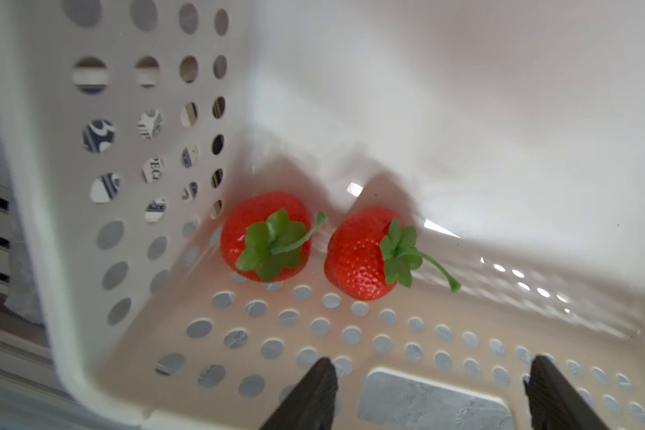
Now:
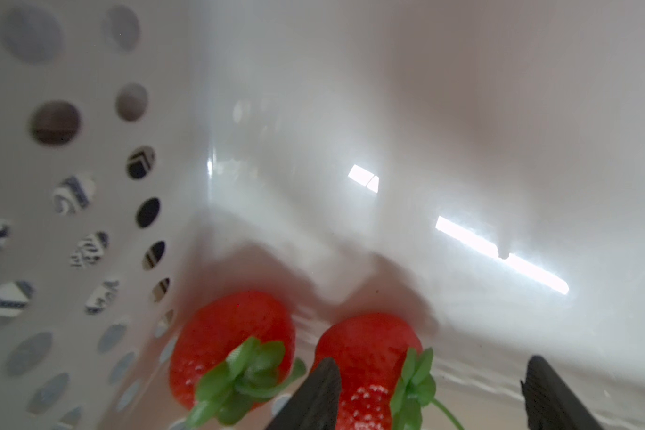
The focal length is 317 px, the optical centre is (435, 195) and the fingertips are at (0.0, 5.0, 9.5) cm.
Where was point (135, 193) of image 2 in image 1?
[214, 89]
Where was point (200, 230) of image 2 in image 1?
[244, 144]
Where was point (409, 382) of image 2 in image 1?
[397, 246]
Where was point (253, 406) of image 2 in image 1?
[282, 276]
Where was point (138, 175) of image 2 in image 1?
[218, 75]
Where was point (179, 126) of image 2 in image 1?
[242, 45]
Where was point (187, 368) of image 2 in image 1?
[236, 230]
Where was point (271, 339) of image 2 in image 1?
[296, 220]
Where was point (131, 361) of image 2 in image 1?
[195, 227]
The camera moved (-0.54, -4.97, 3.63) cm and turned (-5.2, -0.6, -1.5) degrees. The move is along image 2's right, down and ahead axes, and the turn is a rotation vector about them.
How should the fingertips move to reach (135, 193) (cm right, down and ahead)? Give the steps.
In image 1: (214, 89)
Lens distortion: small
Corrected for the turn = (214, 89) rotated by (5.2, 0.6, 1.5) degrees = (214, 51)
Disparity in y = 51 - 193 = -142 px
Pixels from centre = 51 - 195 = -144 px
Depth = (focal length * move down - pixels from centre * move ahead) / disparity = (317 * (-4.97) - (-144) * 3.63) / (-142) = (-1575.49 - (-522.72)) / (-142) = -1052.77 / (-142) = 7.4 cm
Right of the camera = (x - centre x) * depth / focal length = (135 - 435) * 7.4 / 317 = -7.0 cm
Down from the camera = (y - centre y) * depth / focal length = (193 - 195) * 7.4 / 317 = 0.0 cm
Offset = (right, down, depth) - fingertips = (-7.0, 0.0, 7.4) - (0.0, 5.0, 9.5) = (-7.0, -5.0, -2.1) cm
Between the fingers? no
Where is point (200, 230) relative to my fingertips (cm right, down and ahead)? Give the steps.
In image 1: (244, 144)
Lens distortion: small
Corrected for the turn = (244, 144) rotated by (5.2, 0.6, 1.5) degrees = (247, 109)
Disparity in y = 109 - 230 = -121 px
Pixels from centre = 109 - 195 = -86 px
Depth = (focal length * move down - pixels from centre * move ahead) / disparity = (317 * (-4.97) - (-86) * 3.63) / (-121) = (-1575.49 - (-312.18)) / (-121) = -1263.31 / (-121) = 10.4 cm
Right of the camera = (x - centre x) * depth / focal length = (200 - 435) * 10.4 / 317 = -7.7 cm
Down from the camera = (y - centre y) * depth / focal length = (230 - 195) * 10.4 / 317 = 1.1 cm
Offset = (right, down, depth) - fingertips = (-7.7, 1.1, 10.4) - (0.0, 5.0, 9.5) = (-7.7, -3.9, 0.9) cm
Between the fingers? no
